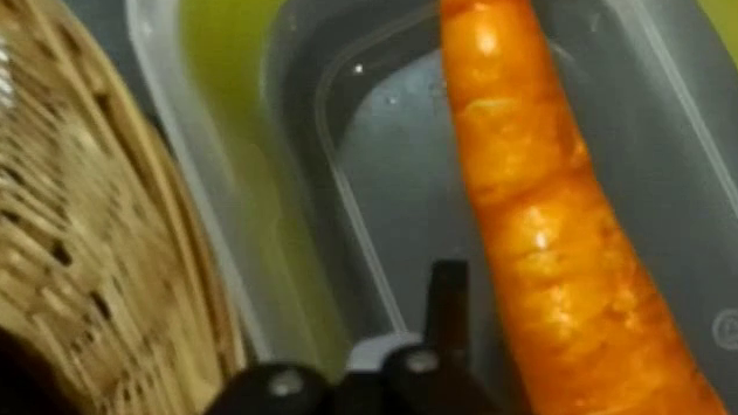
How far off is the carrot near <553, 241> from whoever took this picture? 15.9 cm
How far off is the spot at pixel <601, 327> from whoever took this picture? 15.3 cm
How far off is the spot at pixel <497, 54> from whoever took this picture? 17.0 cm
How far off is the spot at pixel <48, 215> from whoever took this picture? 18.0 cm
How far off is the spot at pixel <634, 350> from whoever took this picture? 15.1 cm
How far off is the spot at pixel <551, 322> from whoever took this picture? 15.5 cm
